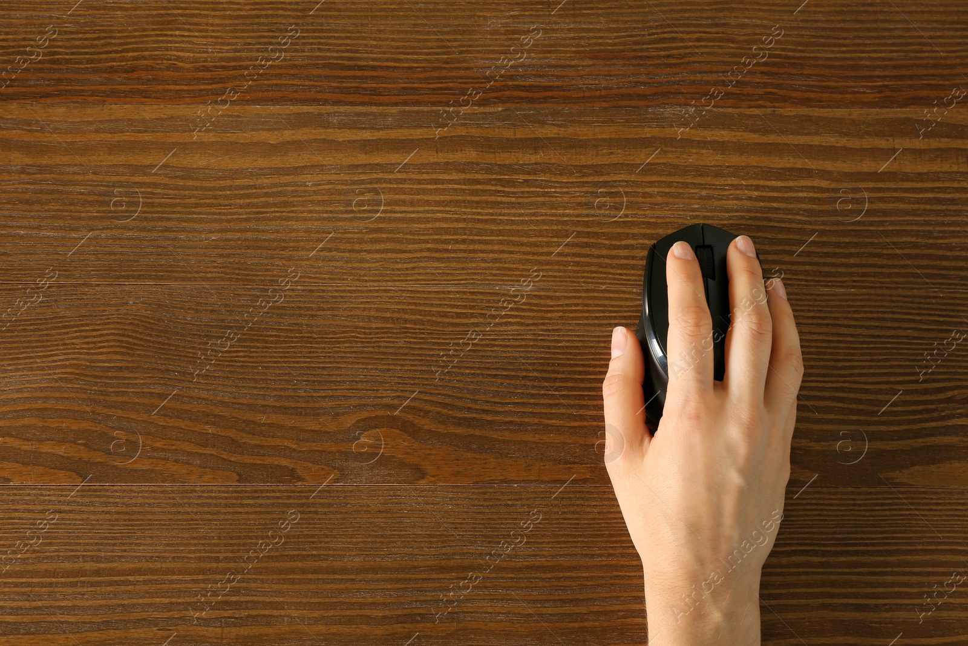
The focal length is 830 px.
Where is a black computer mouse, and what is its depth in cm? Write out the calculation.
Pixel: (658, 308)
Edge pixels: (648, 428), (706, 224)
Apparent size = √((706 - 648)² + (428 - 224)²) = 212 px
Actual size ≈ 10.8 cm
Depth = focal length · actual size / apparent size = 830 · 10.8 / 212 = 42.3 cm
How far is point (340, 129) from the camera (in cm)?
46.8
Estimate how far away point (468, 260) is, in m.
0.46
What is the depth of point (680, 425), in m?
0.43
